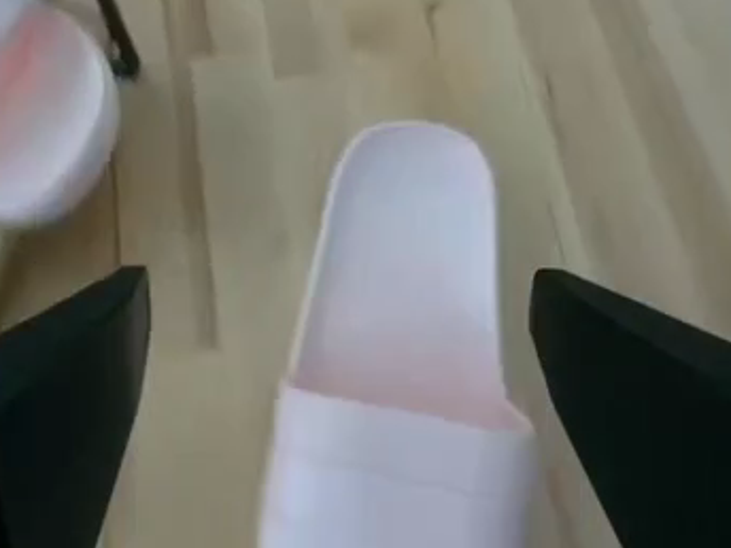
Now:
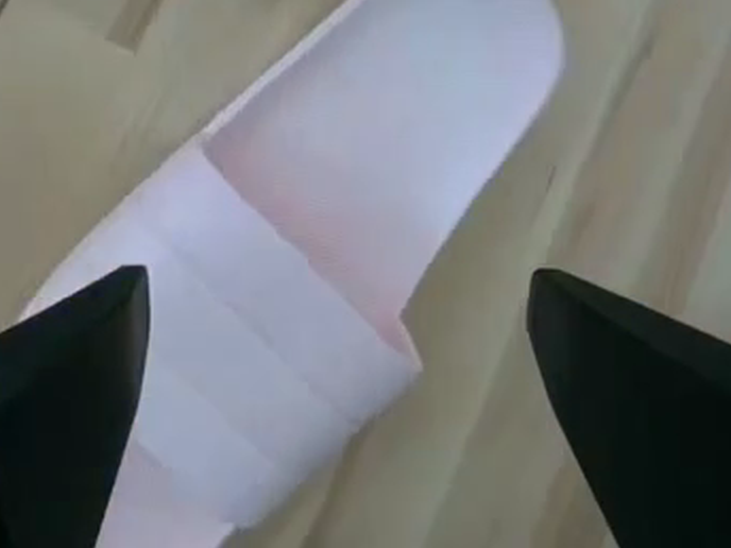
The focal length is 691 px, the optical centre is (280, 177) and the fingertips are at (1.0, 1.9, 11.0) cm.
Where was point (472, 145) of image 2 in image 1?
[466, 248]
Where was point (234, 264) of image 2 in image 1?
[360, 443]
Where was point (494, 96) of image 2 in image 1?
[457, 209]
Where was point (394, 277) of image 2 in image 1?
[477, 378]
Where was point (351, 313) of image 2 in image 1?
[457, 427]
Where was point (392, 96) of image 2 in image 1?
[393, 257]
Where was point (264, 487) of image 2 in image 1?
out of view
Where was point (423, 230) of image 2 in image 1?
[474, 329]
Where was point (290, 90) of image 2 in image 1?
[327, 299]
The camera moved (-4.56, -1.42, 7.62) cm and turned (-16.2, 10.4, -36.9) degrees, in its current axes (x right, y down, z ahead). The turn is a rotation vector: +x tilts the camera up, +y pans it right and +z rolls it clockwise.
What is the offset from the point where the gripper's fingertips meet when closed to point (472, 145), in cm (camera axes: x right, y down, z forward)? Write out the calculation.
Match in image 1: (466, 248)
Lens distortion: small
Corrected for the turn = (466, 248) rotated by (16.2, -10.4, 36.9) degrees = (326, 121)
Parallax in x = 326 - 472 = -146 px
Pixels from centre = 326 - 280 = 46 px
Depth = (focal length × move right - pixels from centre × move ahead) / parallax = (691 × (-4.56) - 46 × 7.62) / (-146) = (-3150.96 - 350.52) / (-146) = -3501.48 / (-146) = 24.0 cm
Right of the camera = (x - centre x) × depth / focal length = (472 - 280) × 24.0 / 691 = 6.7 cm
Down from the camera = (y - centre y) × depth / focal length = (145 - 177) × 24.0 / 691 = -1.1 cm
Offset = (right, down, depth) - fingertips = (6.7, -1.1, 24.0) - (1.0, 1.9, 11.0) = (5.7, -3.0, 13.0) cm
Between the fingers? no
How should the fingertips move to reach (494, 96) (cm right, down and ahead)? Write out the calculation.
Match in image 1: (457, 209)
Lens distortion: small
Corrected for the turn = (457, 209) rotated by (16.2, -10.4, 36.9) degrees = (344, 86)
Parallax in x = 344 - 494 = -150 px
Pixels from centre = 344 - 280 = 64 px
Depth = (focal length × move right - pixels from centre × move ahead) / parallax = (691 × (-4.56) - 64 × 7.62) / (-150) = (-3150.96 - 487.68) / (-150) = -3638.64 / (-150) = 24.3 cm
Right of the camera = (x - centre x) × depth / focal length = (494 - 280) × 24.3 / 691 = 7.5 cm
Down from the camera = (y - centre y) × depth / focal length = (96 - 177) × 24.3 / 691 = -2.8 cm
Offset = (right, down, depth) - fingertips = (7.5, -2.8, 24.3) - (1.0, 1.9, 11.0) = (6.5, -4.7, 13.3) cm
Between the fingers? no
